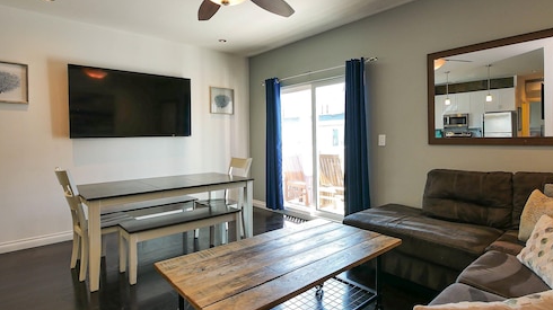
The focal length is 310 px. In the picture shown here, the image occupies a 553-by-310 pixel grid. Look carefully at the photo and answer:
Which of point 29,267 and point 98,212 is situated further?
point 29,267

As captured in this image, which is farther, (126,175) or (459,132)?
(126,175)

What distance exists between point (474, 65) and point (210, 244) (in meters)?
3.18

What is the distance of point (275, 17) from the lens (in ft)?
11.7

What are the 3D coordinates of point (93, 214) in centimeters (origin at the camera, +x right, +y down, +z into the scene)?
(-141, 46, 248)

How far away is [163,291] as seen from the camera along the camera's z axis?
8.22ft

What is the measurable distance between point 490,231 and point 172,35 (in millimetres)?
4230

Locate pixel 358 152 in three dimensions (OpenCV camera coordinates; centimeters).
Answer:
(95, -3, 356)

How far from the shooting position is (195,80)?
4797mm

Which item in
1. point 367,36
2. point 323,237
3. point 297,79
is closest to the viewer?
point 323,237

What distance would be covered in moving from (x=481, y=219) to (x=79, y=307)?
3100 mm

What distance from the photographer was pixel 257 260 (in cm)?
173

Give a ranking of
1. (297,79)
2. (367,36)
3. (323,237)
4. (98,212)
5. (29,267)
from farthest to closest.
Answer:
(297,79), (367,36), (29,267), (98,212), (323,237)

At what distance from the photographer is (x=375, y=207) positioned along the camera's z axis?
3.35m

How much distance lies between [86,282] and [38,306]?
0.37 m

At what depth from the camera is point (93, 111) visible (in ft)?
12.5

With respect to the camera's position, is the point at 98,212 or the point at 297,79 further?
the point at 297,79

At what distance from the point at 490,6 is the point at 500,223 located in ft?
6.15

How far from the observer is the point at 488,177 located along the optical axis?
2.53 m

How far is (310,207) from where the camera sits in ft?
15.1

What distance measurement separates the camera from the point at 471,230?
2.30 meters

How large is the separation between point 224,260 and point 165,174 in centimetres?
313

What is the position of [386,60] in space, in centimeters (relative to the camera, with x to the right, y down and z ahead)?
(125, -107, 343)
